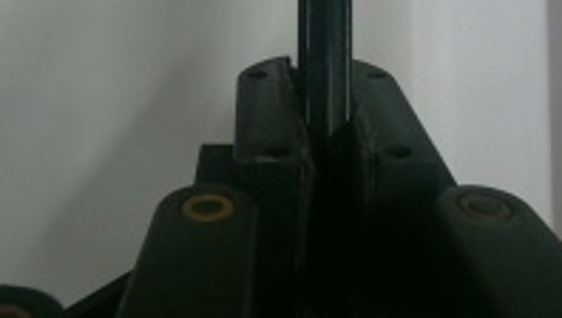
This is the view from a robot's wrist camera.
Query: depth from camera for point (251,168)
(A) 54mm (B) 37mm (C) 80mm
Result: (C)
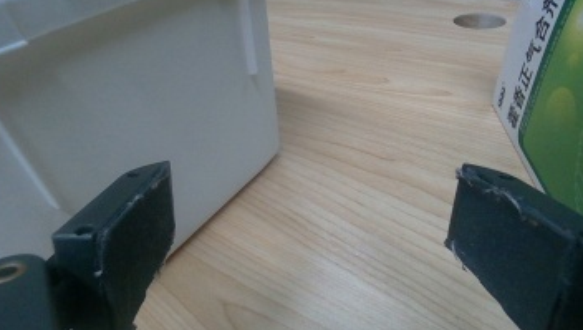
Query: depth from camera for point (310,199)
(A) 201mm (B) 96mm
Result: (A)
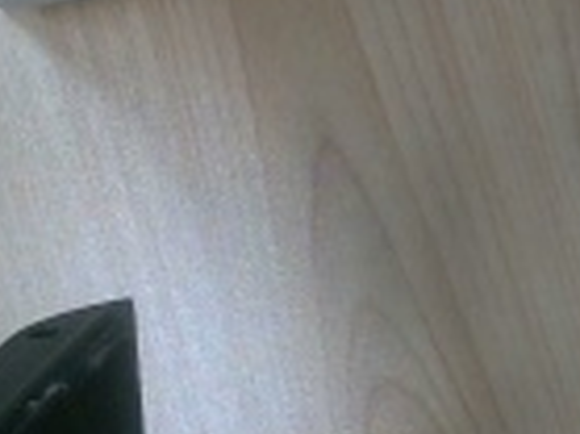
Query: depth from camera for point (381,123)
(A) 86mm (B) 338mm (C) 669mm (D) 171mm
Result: (D)
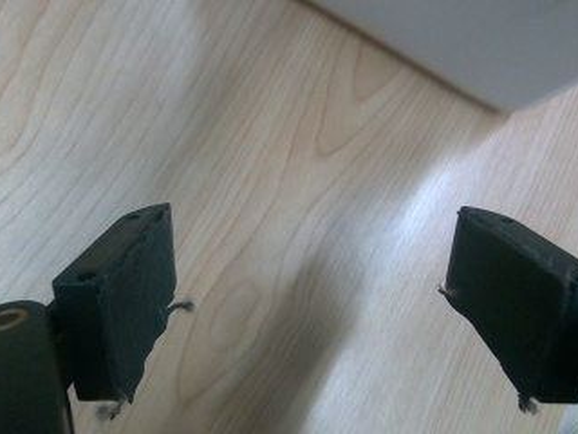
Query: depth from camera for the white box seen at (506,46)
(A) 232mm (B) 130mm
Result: (B)
